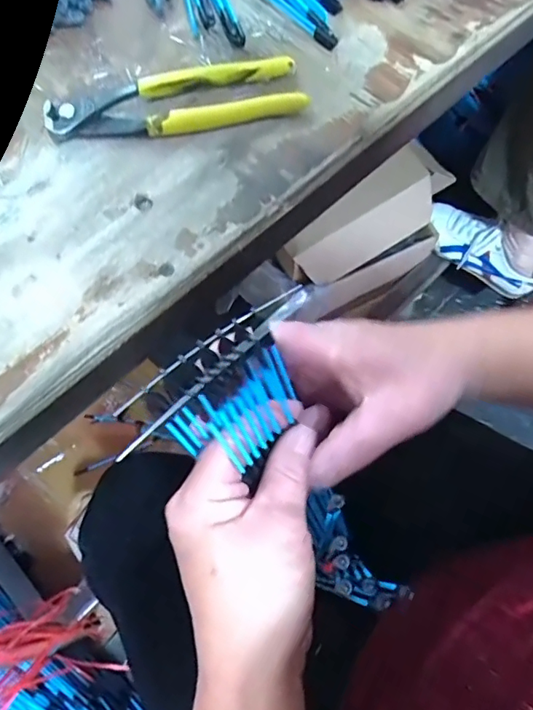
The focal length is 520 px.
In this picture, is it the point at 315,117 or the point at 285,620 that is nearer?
the point at 285,620

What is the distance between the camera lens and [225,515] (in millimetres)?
222

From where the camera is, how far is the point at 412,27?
0.384m

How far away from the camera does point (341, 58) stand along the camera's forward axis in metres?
0.372

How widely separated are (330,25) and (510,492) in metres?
0.384

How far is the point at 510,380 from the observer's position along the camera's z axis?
0.279 meters

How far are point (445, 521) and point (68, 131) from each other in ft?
1.326

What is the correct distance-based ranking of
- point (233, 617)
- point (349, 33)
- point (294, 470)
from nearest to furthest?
1. point (233, 617)
2. point (294, 470)
3. point (349, 33)

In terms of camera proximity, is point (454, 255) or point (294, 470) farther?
point (454, 255)

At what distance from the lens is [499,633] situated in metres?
0.237

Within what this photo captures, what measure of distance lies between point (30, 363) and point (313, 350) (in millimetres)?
149

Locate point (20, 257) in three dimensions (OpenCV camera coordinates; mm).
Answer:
(-143, -56, 301)

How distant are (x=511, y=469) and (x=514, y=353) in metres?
0.196

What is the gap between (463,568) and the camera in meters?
0.358

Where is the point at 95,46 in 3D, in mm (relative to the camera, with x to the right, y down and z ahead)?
(-124, -224, 377)

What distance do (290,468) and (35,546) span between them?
3.087ft

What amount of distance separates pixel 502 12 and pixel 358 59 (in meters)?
0.122

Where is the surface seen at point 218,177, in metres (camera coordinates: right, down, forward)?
(-0.030, -0.111, 0.323)

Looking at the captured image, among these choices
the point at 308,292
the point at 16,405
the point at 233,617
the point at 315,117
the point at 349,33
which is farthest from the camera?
the point at 308,292

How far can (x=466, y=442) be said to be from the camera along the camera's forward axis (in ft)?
1.439

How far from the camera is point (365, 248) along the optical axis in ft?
3.119

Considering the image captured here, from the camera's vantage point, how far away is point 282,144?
0.334 metres
